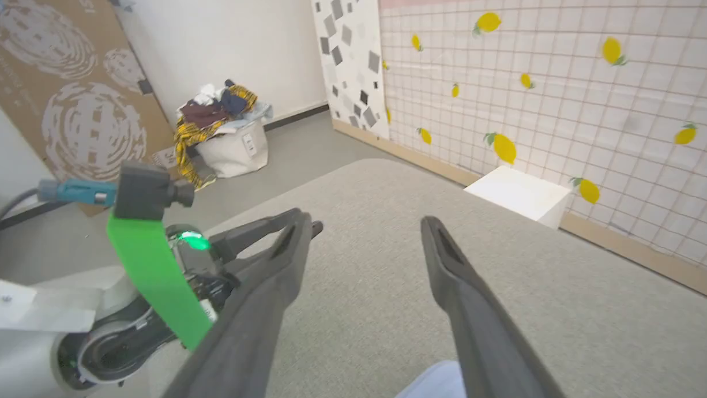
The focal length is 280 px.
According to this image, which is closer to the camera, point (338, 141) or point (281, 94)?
point (338, 141)

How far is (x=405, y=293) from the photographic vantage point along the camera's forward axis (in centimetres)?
31.5

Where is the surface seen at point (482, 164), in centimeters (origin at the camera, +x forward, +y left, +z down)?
(100.9, -46.1, -12.4)

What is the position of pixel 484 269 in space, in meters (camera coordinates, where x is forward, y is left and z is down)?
(0.329, -0.151, 0.082)

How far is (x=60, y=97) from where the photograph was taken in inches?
46.78

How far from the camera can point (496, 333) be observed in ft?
0.21

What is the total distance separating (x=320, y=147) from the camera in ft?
5.72

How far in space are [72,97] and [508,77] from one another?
1752 millimetres

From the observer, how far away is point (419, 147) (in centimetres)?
124.9

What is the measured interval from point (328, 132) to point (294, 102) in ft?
1.58

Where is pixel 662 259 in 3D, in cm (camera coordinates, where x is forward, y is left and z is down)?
(67.0, -76.2, 15.0)

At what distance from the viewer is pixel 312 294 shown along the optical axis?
1.098ft

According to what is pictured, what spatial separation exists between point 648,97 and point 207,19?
2084mm

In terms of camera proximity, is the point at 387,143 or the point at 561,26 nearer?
the point at 561,26

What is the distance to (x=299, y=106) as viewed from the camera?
2.21 metres

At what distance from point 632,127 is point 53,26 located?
6.486ft

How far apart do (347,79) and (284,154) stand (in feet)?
1.98

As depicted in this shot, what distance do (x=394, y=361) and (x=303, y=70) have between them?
219.4 centimetres

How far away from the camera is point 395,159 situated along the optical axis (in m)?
1.41

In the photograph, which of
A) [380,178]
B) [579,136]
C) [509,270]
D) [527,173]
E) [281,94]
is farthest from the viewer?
[281,94]

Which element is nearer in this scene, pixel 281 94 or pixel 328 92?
pixel 328 92

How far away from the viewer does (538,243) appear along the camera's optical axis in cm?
35.7

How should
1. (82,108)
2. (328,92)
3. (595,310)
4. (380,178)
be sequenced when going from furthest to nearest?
(328,92), (82,108), (380,178), (595,310)
